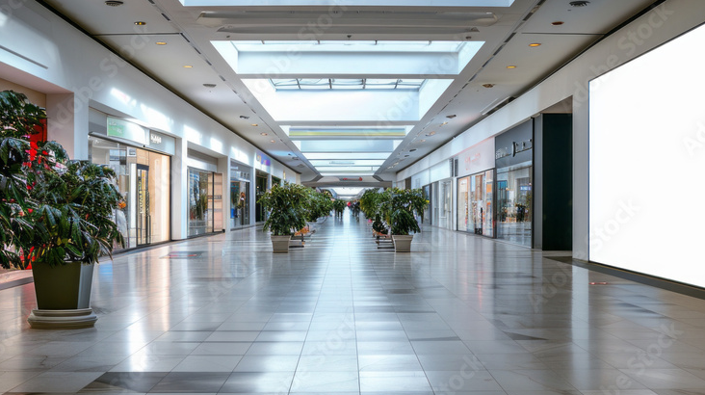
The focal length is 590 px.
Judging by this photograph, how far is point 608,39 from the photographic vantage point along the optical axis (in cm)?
1074

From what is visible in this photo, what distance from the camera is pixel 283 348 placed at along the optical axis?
4958 mm

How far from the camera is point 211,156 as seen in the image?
2386 centimetres

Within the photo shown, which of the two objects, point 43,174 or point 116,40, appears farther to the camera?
point 116,40

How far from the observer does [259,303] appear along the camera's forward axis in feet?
23.7

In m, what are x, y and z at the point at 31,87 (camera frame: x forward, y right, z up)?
(9.76, -5.34, 1.83)

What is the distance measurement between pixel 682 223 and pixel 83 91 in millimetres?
10360

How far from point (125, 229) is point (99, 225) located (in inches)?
374

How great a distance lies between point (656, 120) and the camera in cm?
936

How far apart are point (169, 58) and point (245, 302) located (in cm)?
760

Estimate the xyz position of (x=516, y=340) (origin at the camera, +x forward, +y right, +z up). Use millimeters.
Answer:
(5228, 1458, -1269)

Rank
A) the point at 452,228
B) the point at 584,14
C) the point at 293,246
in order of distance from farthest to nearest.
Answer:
the point at 452,228
the point at 293,246
the point at 584,14

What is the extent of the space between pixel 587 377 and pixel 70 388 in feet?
11.5

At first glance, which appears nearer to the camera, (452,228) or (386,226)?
(386,226)

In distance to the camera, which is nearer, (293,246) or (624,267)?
(624,267)

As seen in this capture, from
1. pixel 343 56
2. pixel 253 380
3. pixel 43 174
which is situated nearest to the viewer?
pixel 253 380

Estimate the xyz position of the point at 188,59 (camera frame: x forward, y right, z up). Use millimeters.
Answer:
(12900, -3613, 3042)

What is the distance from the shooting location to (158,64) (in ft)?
44.3

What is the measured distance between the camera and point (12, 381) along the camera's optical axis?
4.02 m

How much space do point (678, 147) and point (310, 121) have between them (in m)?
13.5

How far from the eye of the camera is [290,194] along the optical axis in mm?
15398

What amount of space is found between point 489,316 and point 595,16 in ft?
20.6

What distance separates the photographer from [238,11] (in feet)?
30.8
